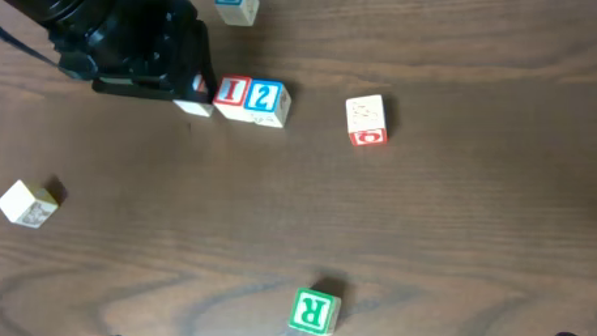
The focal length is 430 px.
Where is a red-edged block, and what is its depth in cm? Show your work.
Pixel: (234, 88)
Opposite edges: (233, 76), (233, 119)
Apparent span = 119 - 76 = 43 px
Physical span ≈ 3.8 cm
Depth = focal length * physical span / apparent span = 430 * 3.8 / 43 = 38.0 cm
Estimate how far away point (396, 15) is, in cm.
39.8
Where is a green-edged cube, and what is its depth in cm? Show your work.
Pixel: (315, 311)
Opposite edges: (293, 306), (335, 318)
Apparent span = sqrt((335 - 293)^2 + (318 - 306)^2) = 44 px
Physical span ≈ 3.3 cm
Depth = focal length * physical span / apparent span = 430 * 3.3 / 44 = 32.2 cm
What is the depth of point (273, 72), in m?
0.409
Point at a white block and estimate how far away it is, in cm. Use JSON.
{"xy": [28, 205], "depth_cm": 38.9}
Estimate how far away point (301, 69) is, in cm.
40.4
